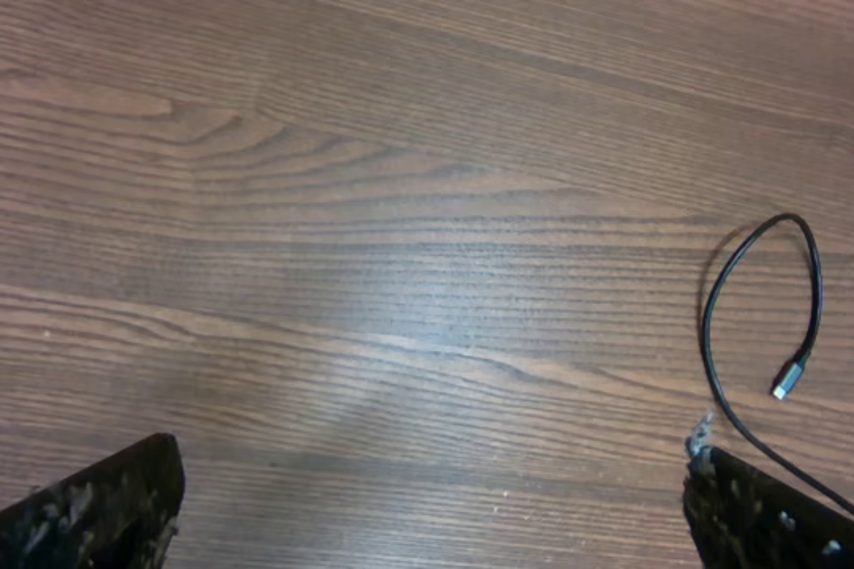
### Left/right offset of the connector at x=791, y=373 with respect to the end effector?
24.7 centimetres right

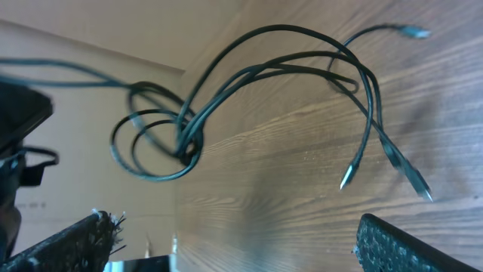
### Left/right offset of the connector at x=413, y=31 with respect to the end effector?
22.1 centimetres right

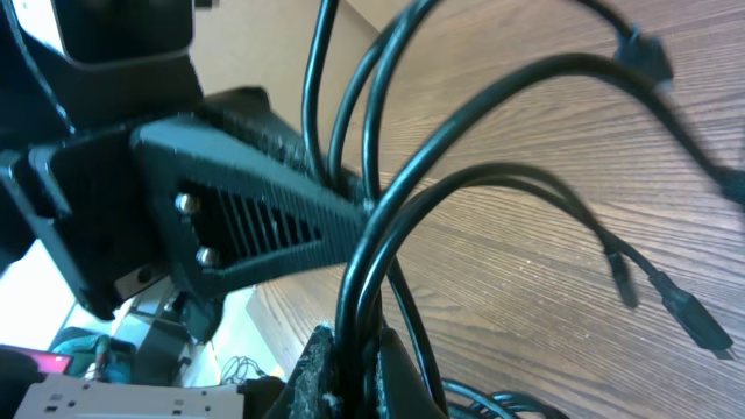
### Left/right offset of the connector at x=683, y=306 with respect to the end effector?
24.9 centimetres right

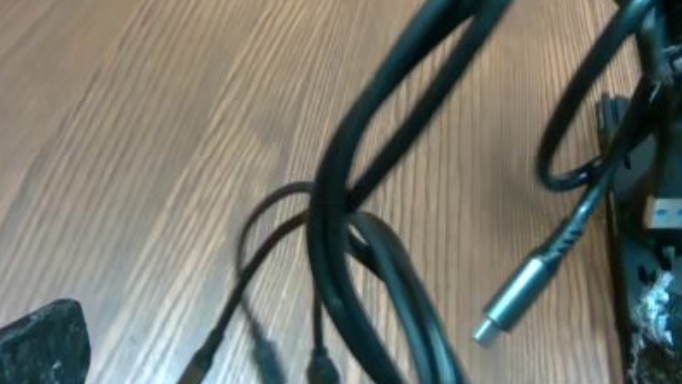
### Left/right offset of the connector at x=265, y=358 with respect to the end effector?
7.4 centimetres left

